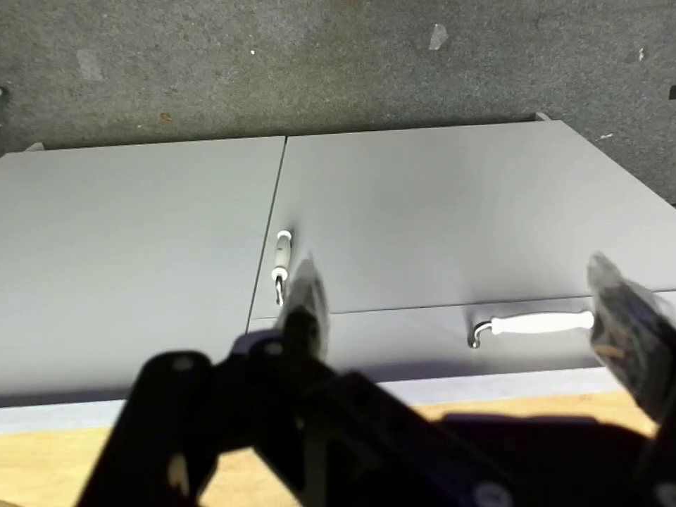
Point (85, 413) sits 47 centimeters from the camera.
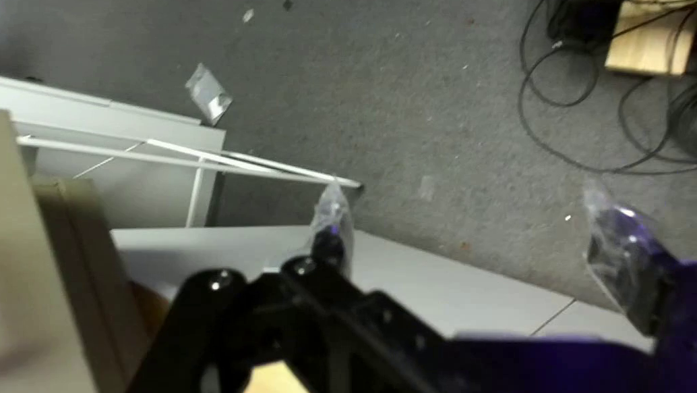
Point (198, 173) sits 159 centimeters from the camera.
